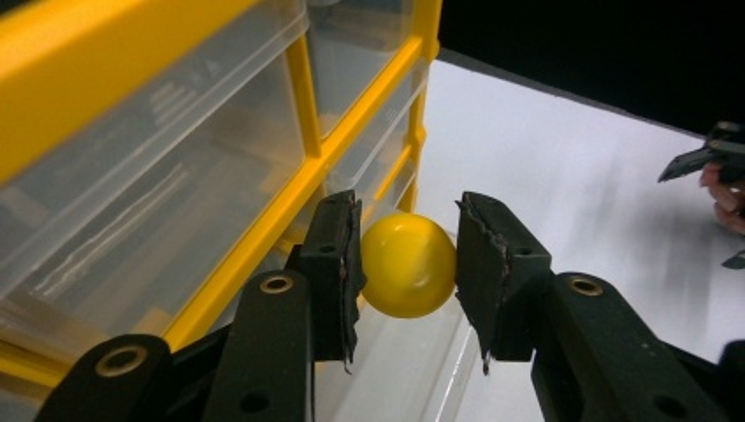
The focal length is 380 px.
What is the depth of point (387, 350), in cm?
34.0
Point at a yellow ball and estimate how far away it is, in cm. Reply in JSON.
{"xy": [406, 264], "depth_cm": 8.6}
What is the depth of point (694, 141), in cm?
49.2
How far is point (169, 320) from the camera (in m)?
0.134
